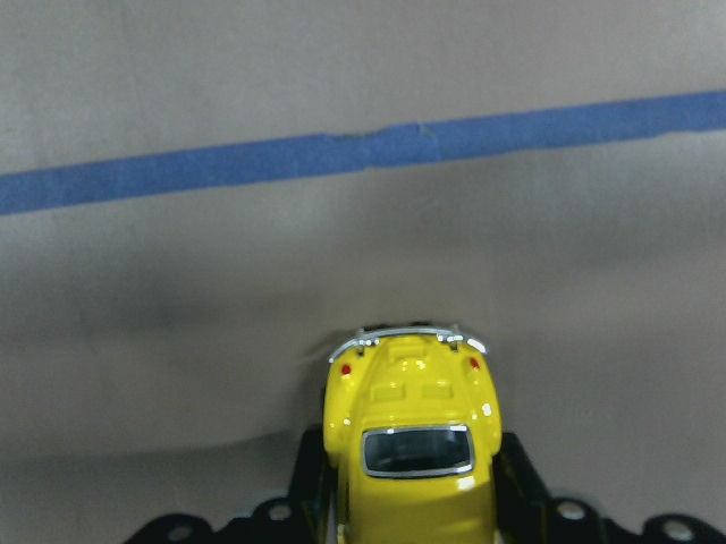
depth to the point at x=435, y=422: 12.9 centimeters
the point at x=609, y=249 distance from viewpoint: 14.5 centimeters
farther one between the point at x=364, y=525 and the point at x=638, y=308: the point at x=638, y=308
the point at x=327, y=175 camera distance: 13.9 centimeters
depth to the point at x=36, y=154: 13.5 centimeters
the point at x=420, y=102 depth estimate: 13.5 centimeters
